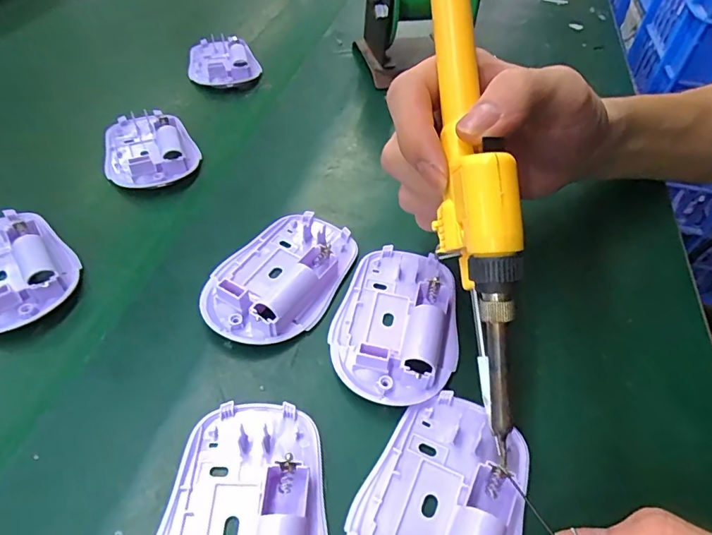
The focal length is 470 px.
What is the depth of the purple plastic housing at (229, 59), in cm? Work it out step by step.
Edge pixels: (187, 68), (262, 68)
True span ≈ 6.9 cm
Span in the image = 262 − 187 = 75 px
Distance from the camera = focal length × true span / span in the image = 470 × 6.9 / 75 = 43.2 cm
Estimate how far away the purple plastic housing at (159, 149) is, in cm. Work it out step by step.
Edge pixels: (104, 154), (202, 154)
True span ≈ 6.9 cm
Span in the image = 202 − 104 = 98 px
Distance from the camera = focal length × true span / span in the image = 470 × 6.9 / 98 = 33.1 cm
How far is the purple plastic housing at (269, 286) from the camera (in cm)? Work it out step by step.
Edge pixels: (217, 334), (350, 231)
True span ≈ 9.0 cm
Span in the image = √((350 − 217)² + (334 − 231)²) = 168 px
Distance from the camera = focal length × true span / span in the image = 470 × 9.0 / 168 = 25.2 cm
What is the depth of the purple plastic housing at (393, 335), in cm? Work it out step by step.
Edge pixels: (393, 246), (393, 407)
True span ≈ 8.1 cm
Span in the image = 407 − 246 = 161 px
Distance from the camera = focal length × true span / span in the image = 470 × 8.1 / 161 = 23.6 cm
